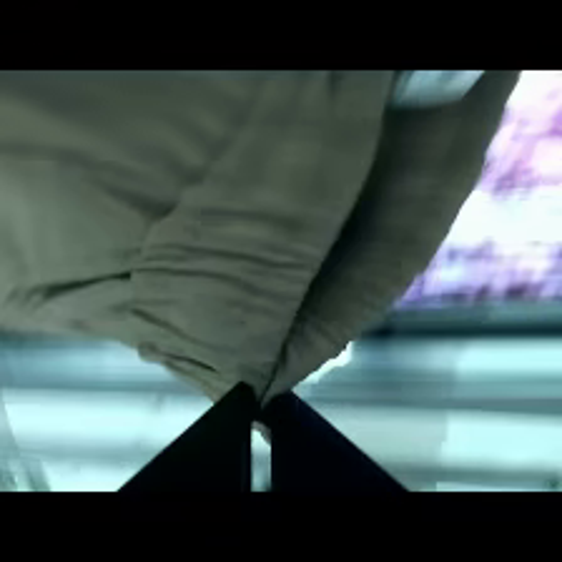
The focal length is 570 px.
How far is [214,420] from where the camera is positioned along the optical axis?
134mm

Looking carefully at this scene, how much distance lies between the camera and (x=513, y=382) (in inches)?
15.41

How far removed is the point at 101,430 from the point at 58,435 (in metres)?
0.051

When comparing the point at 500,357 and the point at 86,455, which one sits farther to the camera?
the point at 86,455

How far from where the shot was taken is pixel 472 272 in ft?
1.178

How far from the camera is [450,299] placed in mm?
372

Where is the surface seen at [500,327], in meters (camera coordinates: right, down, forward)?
(0.166, 0.010, 0.373)

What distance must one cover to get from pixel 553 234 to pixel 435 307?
81 millimetres

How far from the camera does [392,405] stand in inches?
16.85

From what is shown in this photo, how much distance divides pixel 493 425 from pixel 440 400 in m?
0.041

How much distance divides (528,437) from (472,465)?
0.046 meters

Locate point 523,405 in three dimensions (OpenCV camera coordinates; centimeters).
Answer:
(19.3, 6.4, 39.8)

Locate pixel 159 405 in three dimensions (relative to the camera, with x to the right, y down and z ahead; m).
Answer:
(-0.073, 0.081, 0.497)

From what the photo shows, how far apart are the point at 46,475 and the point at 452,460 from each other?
0.396m

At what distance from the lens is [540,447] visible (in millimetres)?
413

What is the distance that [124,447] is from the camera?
0.538 m

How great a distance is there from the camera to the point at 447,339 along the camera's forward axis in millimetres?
388

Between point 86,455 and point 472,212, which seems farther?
point 86,455

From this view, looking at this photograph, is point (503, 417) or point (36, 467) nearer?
point (503, 417)

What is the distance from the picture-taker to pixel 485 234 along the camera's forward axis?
34.5cm

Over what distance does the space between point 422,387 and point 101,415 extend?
284 millimetres
